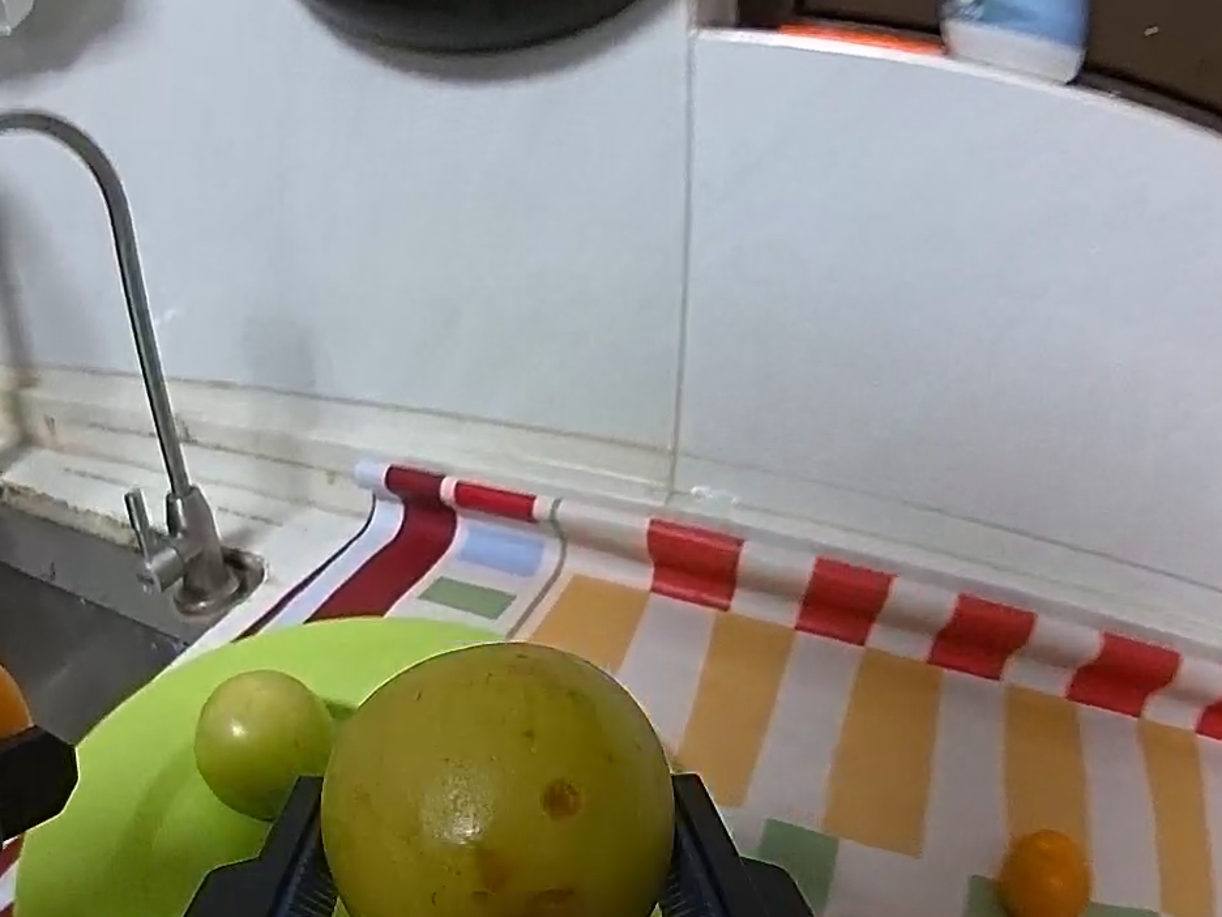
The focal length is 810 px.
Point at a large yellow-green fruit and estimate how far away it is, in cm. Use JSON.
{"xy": [495, 823], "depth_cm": 8.5}
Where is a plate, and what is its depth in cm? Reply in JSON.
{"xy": [120, 854], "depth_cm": 23.6}
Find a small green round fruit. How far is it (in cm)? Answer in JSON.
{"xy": [261, 741], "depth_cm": 24.4}
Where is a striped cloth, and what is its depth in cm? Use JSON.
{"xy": [876, 709], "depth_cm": 29.5}
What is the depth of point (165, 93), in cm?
35.3
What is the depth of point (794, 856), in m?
0.243
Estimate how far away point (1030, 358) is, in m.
0.252
